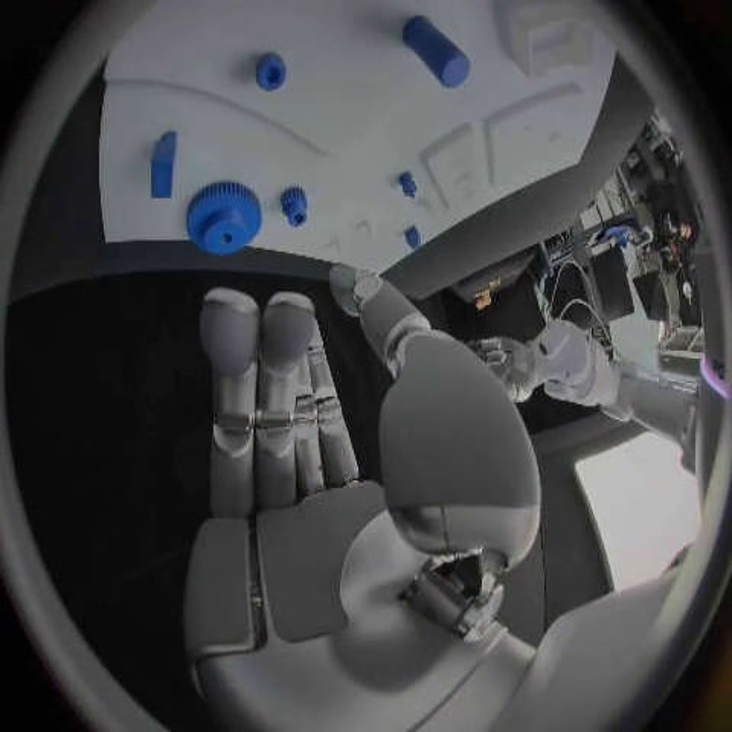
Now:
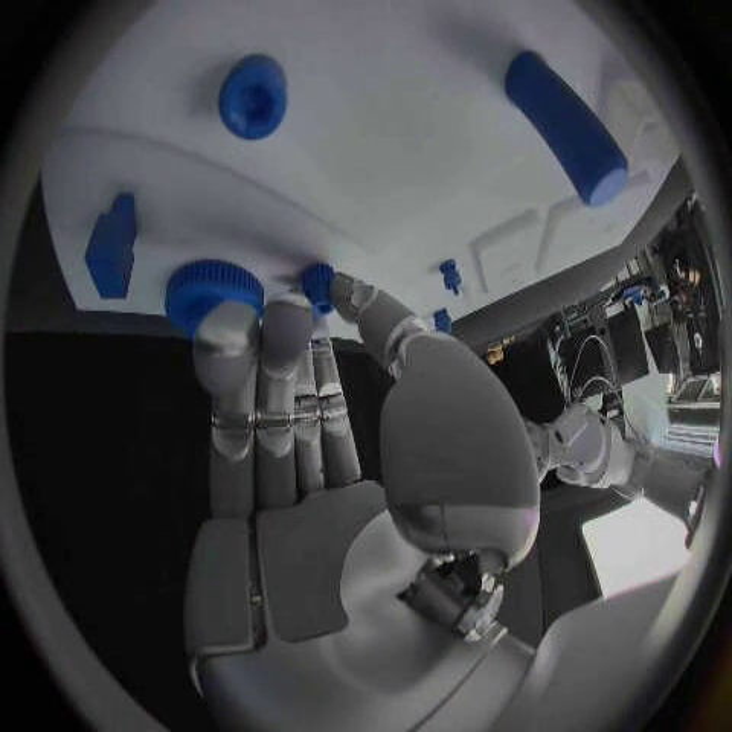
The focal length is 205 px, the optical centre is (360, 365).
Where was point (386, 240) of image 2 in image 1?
[351, 156]
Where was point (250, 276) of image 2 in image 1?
[250, 193]
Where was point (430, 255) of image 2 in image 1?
[389, 168]
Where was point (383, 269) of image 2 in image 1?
[352, 183]
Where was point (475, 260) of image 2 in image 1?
[426, 169]
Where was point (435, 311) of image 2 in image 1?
[405, 230]
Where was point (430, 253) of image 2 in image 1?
[388, 166]
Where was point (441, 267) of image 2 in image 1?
[400, 179]
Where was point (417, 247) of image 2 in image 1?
[376, 161]
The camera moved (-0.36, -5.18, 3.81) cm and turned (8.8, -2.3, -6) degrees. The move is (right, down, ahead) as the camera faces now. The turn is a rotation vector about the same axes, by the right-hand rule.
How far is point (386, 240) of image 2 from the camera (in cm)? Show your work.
Same point in image 1: (351, 156)
Lens distortion: too large to triangulate
Depth by eye ≈ 11.0 cm
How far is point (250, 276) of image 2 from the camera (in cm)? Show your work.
Same point in image 1: (250, 193)
Lens distortion: too large to triangulate
Depth by eye ≈ 10.5 cm
